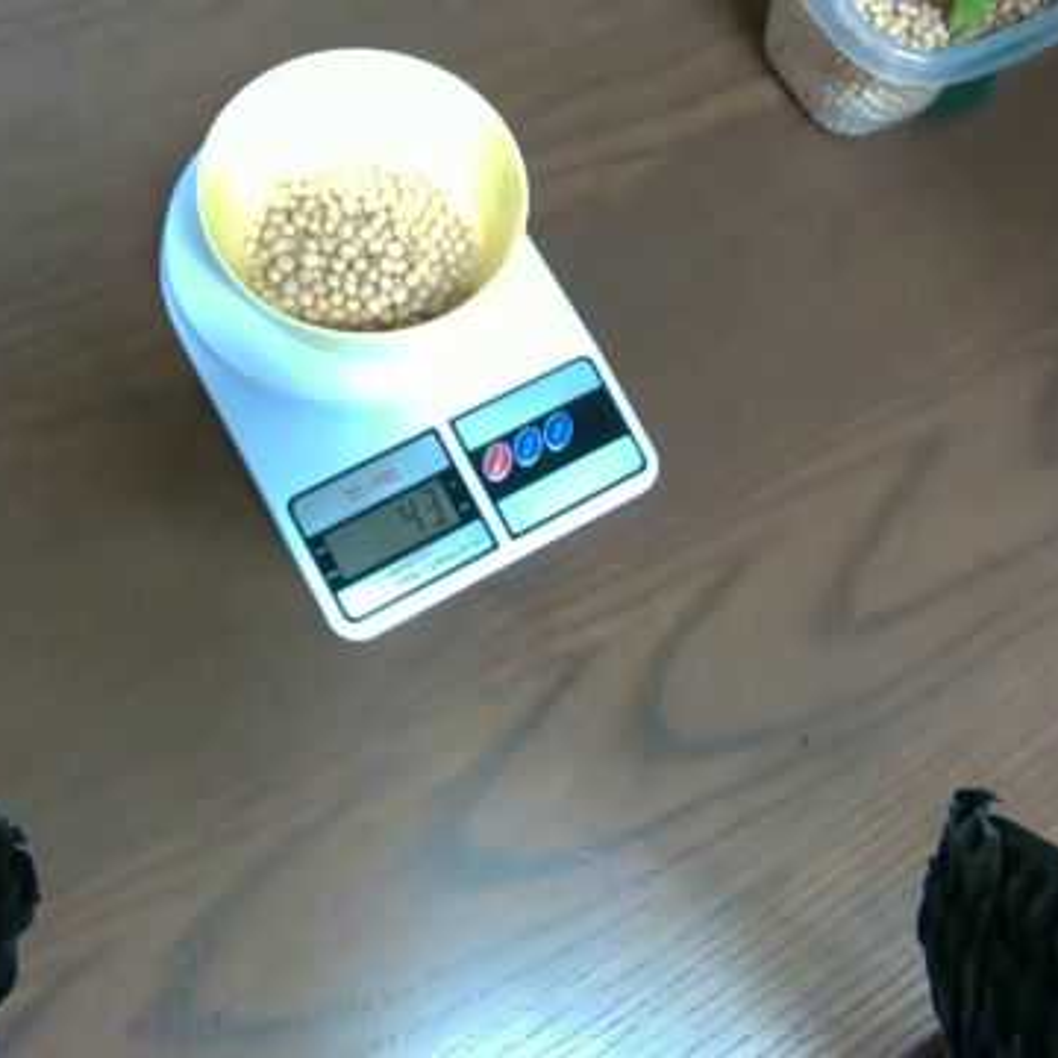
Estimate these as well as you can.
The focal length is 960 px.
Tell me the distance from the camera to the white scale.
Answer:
38.1 centimetres
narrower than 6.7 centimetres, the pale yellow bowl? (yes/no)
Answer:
No
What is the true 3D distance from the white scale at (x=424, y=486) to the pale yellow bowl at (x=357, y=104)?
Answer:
15.0 centimetres
